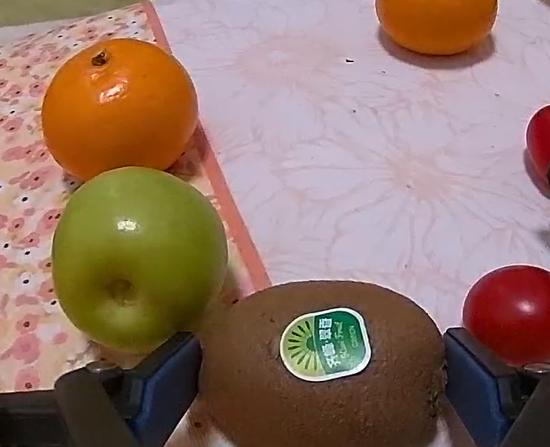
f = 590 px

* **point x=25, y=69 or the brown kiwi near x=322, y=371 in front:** The brown kiwi near x=322, y=371
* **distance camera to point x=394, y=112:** 24.4 cm
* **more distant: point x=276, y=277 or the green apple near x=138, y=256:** Point x=276, y=277
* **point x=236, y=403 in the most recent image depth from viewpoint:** 13.6 cm
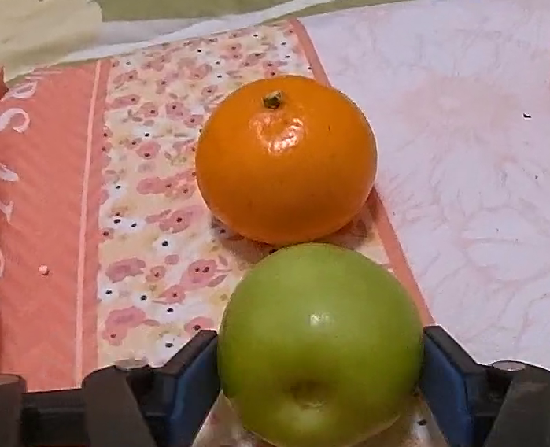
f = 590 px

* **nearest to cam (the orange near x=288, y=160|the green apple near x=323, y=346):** The green apple
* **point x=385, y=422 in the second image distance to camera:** 13.8 cm
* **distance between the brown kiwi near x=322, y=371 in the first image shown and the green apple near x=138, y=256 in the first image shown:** 5.7 cm
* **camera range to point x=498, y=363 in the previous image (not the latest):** 11.7 cm
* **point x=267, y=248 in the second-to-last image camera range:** 20.4 cm
